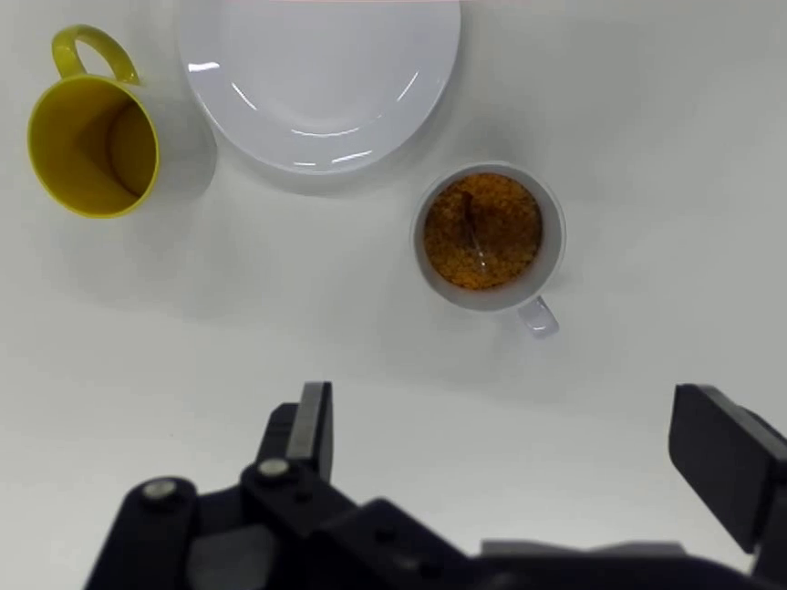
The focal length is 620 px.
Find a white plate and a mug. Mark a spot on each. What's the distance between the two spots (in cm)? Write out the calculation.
White plate: pixel (318, 76), depth ≈ 43.2 cm
Mug: pixel (119, 138), depth ≈ 44.9 cm
Difference across the image ≈ 14.9 cm
Depth difference = 44.9 - 43.2 = 1.7 cm
Total distance = sqrt(difference across the image^2 + depth difference^2) = sqrt(14.9^2 + 1.7^2) = 15.0 cm
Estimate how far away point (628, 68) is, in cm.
41.5
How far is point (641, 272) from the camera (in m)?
0.446
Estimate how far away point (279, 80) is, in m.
0.434
